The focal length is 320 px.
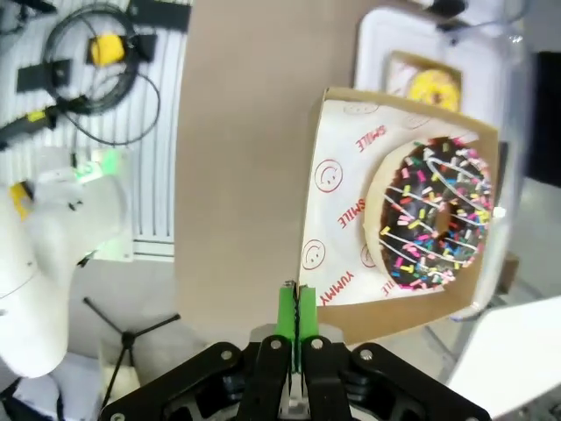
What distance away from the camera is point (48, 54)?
0.461 m

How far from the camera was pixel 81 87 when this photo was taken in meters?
0.512

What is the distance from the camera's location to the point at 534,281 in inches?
73.83

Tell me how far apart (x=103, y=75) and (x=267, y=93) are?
0.345 metres

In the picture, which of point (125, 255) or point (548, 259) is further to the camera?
point (548, 259)

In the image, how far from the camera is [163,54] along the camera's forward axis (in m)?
0.523

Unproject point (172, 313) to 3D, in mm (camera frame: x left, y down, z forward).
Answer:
(555, 492, 1512)

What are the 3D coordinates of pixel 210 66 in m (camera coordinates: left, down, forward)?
(0.102, -0.218, 0.420)

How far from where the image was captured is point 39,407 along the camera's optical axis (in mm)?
1067

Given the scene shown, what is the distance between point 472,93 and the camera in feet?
1.512

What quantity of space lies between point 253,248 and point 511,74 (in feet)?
1.909

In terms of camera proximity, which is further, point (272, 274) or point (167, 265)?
point (167, 265)

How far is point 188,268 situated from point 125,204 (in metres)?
0.214

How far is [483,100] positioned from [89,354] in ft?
6.938

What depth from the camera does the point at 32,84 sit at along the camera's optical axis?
477mm

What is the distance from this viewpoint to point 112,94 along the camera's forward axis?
52.6 centimetres

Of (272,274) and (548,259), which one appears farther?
(548,259)
